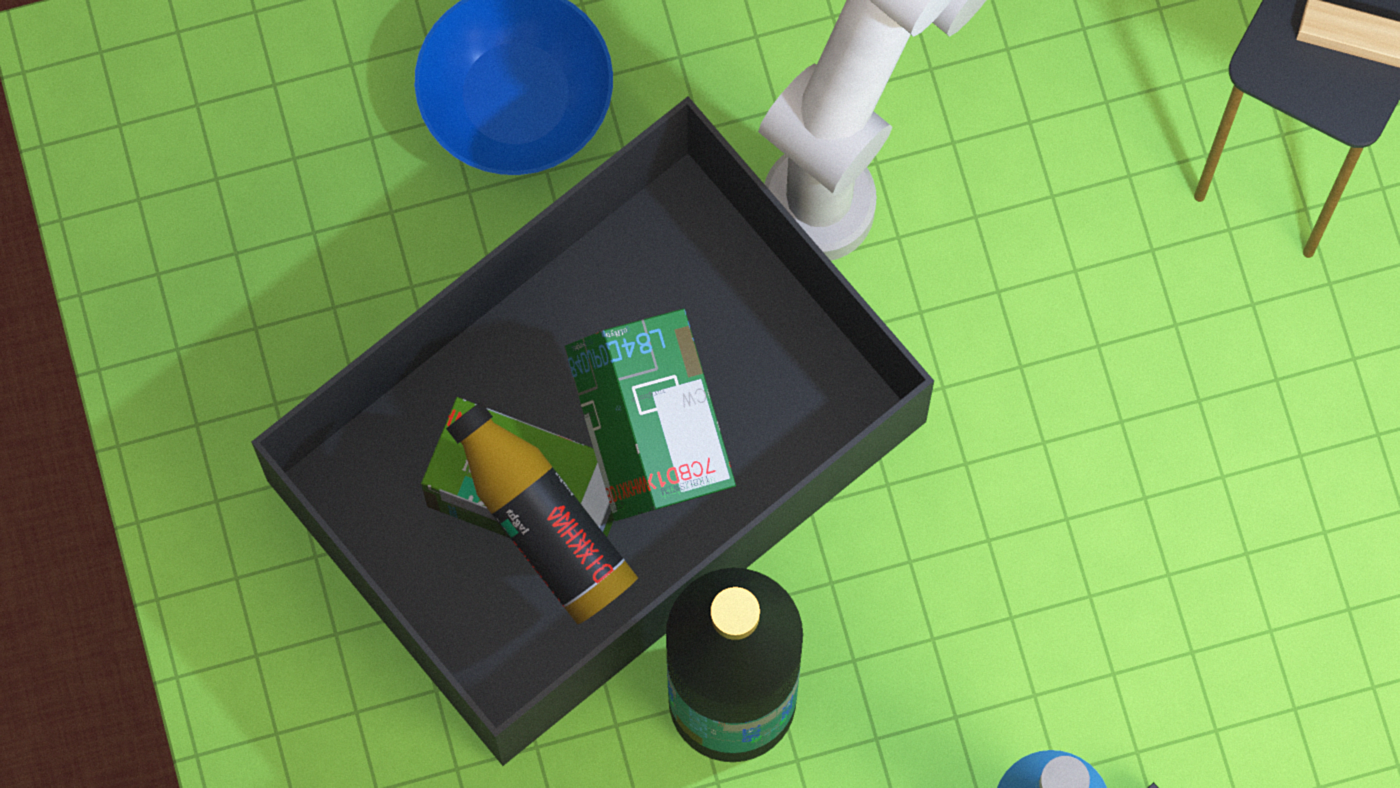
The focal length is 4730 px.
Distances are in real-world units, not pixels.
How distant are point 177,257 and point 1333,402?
81.6cm

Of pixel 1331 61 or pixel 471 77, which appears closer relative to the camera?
pixel 1331 61

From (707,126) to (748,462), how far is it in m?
0.240

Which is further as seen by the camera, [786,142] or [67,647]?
[67,647]

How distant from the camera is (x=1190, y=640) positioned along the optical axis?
3256mm

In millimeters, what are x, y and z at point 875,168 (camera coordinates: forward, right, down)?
(3338, 124, -159)

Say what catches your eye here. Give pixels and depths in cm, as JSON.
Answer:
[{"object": "box", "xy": [649, 414], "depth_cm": 314.1}, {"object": "bowl", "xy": [513, 83], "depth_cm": 334.9}]

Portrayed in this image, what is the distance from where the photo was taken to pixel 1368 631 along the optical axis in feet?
10.688

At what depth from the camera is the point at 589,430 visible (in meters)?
3.197

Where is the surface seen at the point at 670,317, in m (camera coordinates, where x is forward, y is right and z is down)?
(3.157, -0.020, -0.051)

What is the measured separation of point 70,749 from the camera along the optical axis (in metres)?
3.970

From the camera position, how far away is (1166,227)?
332.7 cm

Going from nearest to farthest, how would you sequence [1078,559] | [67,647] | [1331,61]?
[1331,61] < [1078,559] < [67,647]

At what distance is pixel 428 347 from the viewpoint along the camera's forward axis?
10.745 feet

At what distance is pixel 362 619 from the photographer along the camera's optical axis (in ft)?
10.697

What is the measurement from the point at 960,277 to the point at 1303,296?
241 millimetres

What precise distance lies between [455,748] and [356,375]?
26.6 centimetres

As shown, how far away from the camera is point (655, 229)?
332.4cm
